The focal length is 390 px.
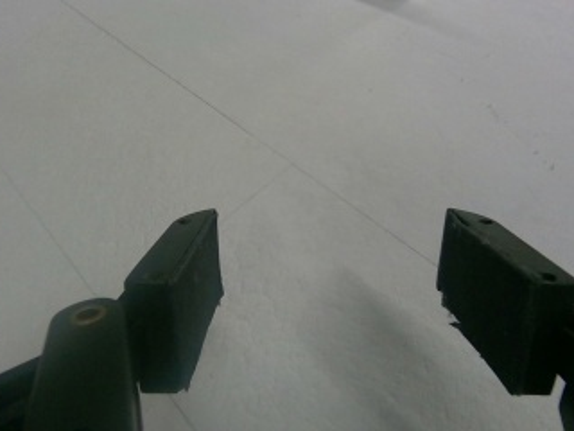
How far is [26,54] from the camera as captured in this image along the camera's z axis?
0.770 feet

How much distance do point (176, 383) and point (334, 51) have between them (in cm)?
19.5

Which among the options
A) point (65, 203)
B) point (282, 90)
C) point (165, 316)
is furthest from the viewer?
point (282, 90)

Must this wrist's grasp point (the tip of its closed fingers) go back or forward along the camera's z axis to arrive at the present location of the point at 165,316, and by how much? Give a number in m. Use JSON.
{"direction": "back", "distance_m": 0.043}

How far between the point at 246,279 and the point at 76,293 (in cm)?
6.3

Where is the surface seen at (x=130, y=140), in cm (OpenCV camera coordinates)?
(-7.5, -3.6, 18.7)

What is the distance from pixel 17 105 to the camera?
209 millimetres

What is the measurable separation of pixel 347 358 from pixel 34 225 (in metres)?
0.137

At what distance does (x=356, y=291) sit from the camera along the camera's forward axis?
13.8cm

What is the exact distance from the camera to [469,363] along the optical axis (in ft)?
0.402

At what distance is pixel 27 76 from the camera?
0.222m

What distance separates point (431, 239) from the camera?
0.147 m

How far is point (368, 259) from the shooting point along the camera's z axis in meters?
0.145

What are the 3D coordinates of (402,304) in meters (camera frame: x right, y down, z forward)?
(0.040, 0.031, 0.135)

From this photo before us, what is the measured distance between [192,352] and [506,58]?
0.706 feet

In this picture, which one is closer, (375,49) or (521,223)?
(521,223)

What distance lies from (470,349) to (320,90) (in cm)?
13.7

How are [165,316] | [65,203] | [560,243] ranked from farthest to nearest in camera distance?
1. [65,203]
2. [560,243]
3. [165,316]

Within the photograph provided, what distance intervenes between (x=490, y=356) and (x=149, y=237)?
4.94 inches

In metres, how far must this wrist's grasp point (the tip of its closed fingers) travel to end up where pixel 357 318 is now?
0.038

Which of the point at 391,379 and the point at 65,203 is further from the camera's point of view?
the point at 65,203

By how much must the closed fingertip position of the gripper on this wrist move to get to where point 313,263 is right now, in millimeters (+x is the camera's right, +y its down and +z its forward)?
(-2, 11, 33)

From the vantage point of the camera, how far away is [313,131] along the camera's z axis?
18.2cm

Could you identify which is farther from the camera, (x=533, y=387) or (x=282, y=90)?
(x=282, y=90)

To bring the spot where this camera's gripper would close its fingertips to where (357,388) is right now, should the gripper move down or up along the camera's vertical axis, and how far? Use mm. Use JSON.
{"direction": "down", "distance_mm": 48}

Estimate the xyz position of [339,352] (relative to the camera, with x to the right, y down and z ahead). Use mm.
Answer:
(17, 45, 127)

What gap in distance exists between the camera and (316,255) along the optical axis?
147 mm
